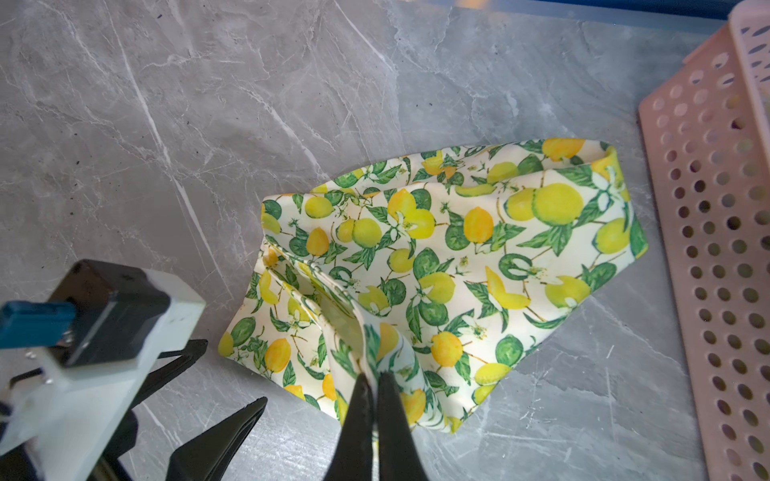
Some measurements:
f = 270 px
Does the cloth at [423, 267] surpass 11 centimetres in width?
yes
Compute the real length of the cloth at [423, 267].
31.4 centimetres
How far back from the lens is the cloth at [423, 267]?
20.1 centimetres
